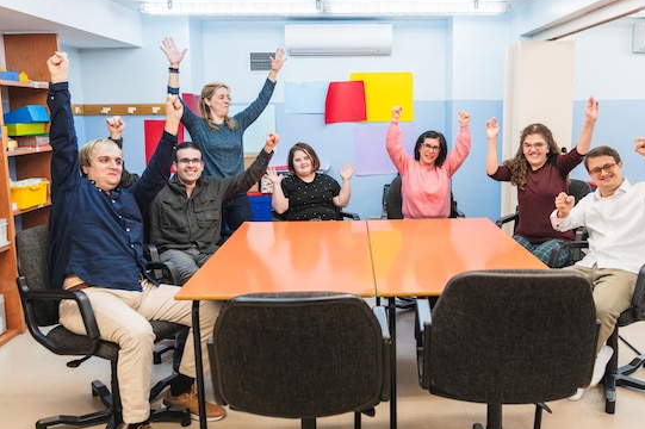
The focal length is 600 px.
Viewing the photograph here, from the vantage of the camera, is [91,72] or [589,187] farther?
[91,72]

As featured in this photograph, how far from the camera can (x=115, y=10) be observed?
5.01 m

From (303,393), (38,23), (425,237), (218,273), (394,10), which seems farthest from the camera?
(394,10)

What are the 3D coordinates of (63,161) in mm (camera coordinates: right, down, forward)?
(-1151, -236, 2709)

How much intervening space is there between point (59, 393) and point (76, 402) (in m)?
0.16

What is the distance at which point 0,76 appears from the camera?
4026 mm

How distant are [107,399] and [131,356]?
1.98 ft

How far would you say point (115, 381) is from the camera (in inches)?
105

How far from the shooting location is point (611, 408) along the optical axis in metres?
2.77

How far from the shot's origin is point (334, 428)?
8.84 ft

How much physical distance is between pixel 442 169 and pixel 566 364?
7.68 feet

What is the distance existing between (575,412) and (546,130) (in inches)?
65.3

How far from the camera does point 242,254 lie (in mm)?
2893

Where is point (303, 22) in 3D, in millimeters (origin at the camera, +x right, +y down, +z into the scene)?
(-184, -1865, 5847)

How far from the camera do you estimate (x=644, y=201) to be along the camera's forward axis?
2873 millimetres

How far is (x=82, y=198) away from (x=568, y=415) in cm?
242

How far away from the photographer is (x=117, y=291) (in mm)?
2726

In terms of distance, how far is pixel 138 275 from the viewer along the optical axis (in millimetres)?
2852

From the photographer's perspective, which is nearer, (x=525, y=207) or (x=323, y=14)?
(x=525, y=207)

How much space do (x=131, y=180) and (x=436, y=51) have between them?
350 cm

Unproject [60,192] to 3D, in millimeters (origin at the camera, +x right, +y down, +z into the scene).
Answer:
(-1174, -99, 2725)

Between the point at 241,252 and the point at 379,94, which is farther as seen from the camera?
the point at 379,94

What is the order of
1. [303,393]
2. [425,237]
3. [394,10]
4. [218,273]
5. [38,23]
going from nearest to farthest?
[303,393], [218,273], [425,237], [38,23], [394,10]
